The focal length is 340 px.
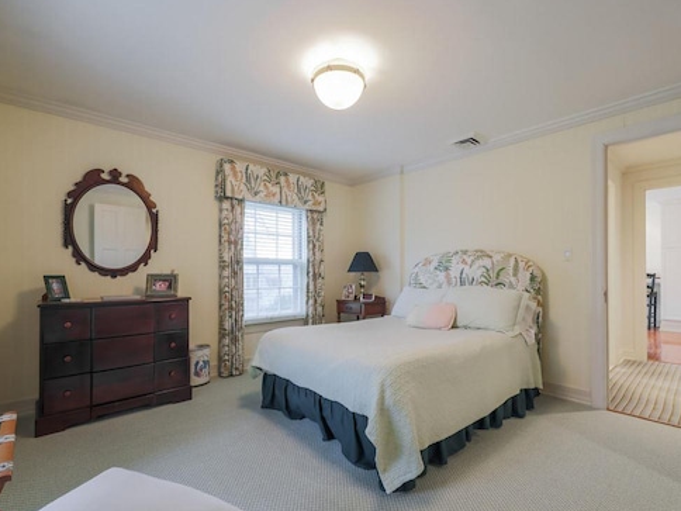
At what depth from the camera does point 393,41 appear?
202 cm

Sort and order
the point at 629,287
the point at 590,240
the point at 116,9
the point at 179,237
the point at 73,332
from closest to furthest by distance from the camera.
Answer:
1. the point at 116,9
2. the point at 73,332
3. the point at 590,240
4. the point at 179,237
5. the point at 629,287

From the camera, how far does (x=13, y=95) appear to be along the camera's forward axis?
2578mm

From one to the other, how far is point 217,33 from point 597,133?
3.00 m

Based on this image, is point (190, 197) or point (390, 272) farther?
point (390, 272)

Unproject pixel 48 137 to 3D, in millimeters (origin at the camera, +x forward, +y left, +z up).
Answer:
(2769, 2375, 959)

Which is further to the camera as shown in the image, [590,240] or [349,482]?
[590,240]

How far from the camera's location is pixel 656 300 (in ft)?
20.2

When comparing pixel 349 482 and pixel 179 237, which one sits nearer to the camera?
pixel 349 482

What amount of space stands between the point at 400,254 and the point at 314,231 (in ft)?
3.78

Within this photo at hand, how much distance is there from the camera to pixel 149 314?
2.83 m

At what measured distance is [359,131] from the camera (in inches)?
130

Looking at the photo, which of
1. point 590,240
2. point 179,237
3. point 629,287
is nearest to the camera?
point 590,240

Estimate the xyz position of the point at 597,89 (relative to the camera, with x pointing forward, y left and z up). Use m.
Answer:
(2.54, -1.87, 1.21)

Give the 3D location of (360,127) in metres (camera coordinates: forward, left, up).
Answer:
(3.21, -0.19, 1.19)

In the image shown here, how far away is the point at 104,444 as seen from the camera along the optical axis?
7.30 feet

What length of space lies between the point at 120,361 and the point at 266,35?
2.56 meters

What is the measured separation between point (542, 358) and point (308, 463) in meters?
2.40

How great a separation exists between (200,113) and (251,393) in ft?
8.32

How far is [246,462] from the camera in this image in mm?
2030

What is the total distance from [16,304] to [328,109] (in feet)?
9.51

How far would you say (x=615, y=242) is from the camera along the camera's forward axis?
13.6 feet

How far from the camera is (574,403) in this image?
2.93 m
